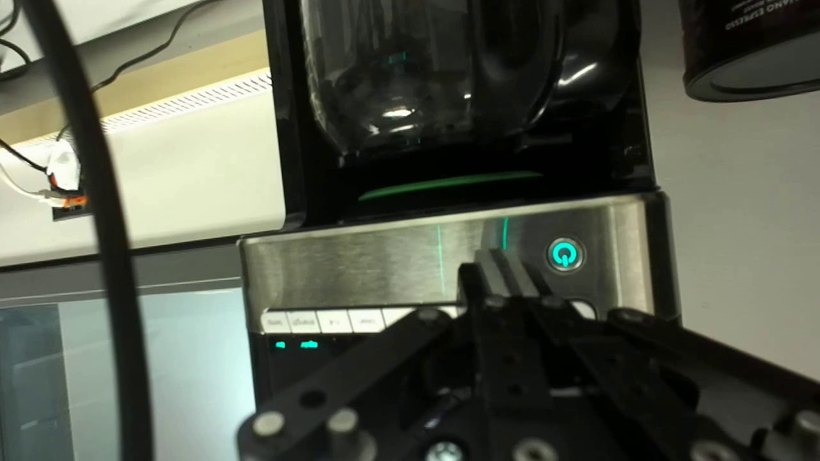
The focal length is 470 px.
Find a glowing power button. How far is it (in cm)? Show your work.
Pixel: (564, 255)
Endpoints: (546, 254), (583, 254)
Size in pixels = 583 - 546 = 37 px
Actual size: about 1.2 cm
Distance from the camera = focal length * actual size / size in pixels = 470 * 1.2 / 37 = 15.2 cm
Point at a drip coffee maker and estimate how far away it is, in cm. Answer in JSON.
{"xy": [391, 263], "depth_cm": 19.3}
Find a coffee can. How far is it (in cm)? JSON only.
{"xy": [747, 48], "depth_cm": 24.3}
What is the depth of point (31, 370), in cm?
103.8
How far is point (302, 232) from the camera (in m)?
0.214
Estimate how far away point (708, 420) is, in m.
0.079
